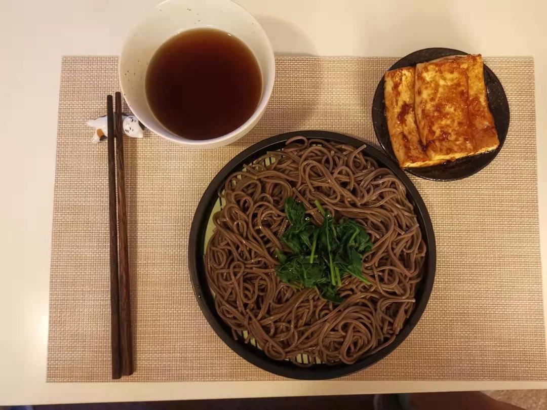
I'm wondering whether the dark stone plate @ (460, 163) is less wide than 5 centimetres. no
